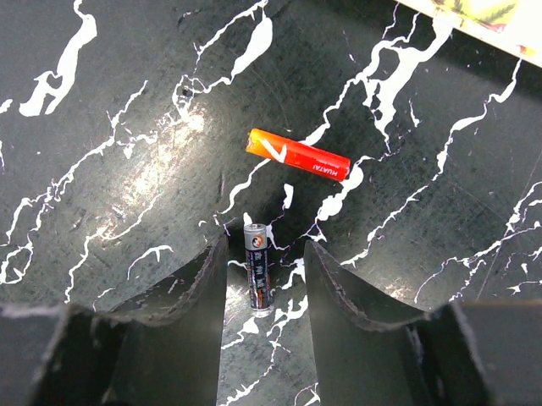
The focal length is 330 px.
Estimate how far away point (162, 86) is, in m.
0.140
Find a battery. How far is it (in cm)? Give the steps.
Location: (255, 232)
Endpoints: (254, 223), (262, 315)
Size in the image = sqrt((262 - 254)^2 + (315 - 223)^2) = 92 px
Real size ≈ 4.3 cm
Distance = focal length * real size / size in the image = 330 * 4.3 / 92 = 15.4 cm
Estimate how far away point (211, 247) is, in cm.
13.3
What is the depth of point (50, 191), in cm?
15.1
